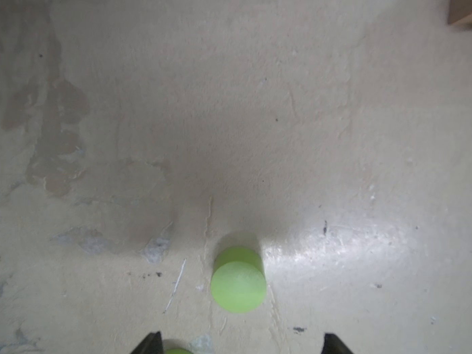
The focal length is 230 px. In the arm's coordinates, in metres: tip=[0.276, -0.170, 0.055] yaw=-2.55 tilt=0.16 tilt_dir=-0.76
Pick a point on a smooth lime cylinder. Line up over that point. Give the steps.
Smooth lime cylinder: at (238, 284)
Going straight down, the gripper lands at: (242, 282)
Offset right in the image ≈ -0.002 m
Offset up in the image ≈ -0.001 m
Image right, in the arm's axes = (cos(yaw), sin(yaw)) = (cos(-2.55), sin(-2.55)) = (-0.830, -0.558)
Image up, in the arm's axes = (-sin(yaw), cos(yaw)) = (0.558, -0.830)
Move = offset right × image right + offset up × image up = -0.002 × (-0.830, -0.558) + (-0.001) × (0.558, -0.830) = (0.001, 0.002) m
New position = tip + move = (0.276, -0.170) + (0.001, 0.002) = (0.277, -0.168) m
Length of the move = √(0.001² + 0.002²) = 0.002 m
Lined up before moving (within 0.02 m)? 0.002 < 0.02, so yes
